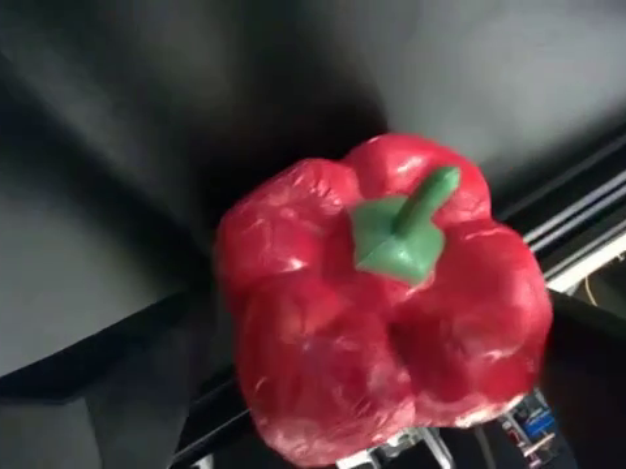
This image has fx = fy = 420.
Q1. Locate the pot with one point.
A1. Not in view

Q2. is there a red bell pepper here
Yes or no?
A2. Yes

